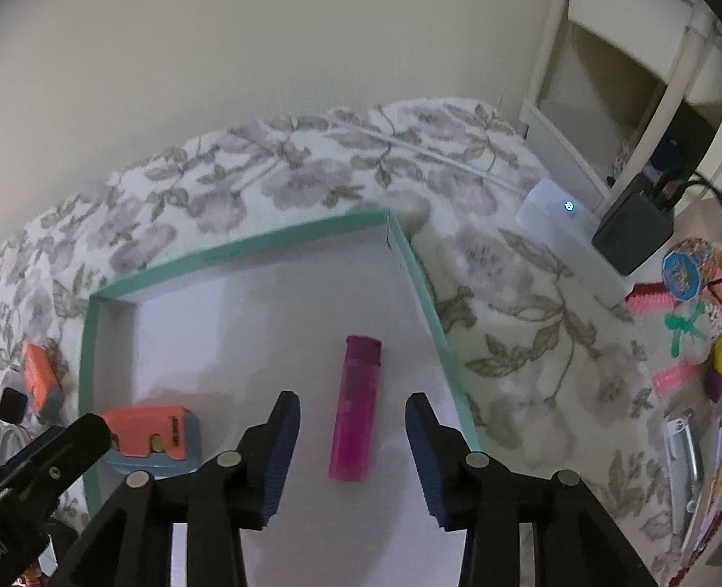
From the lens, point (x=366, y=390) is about 16.3 cm away.
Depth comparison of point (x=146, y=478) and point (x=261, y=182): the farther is point (x=261, y=182).
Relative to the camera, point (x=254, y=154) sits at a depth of 28.1 cm.
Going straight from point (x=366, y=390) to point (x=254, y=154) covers 24.8 cm.
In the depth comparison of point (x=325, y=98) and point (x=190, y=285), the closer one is point (x=190, y=285).
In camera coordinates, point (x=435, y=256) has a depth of 22.0 cm.
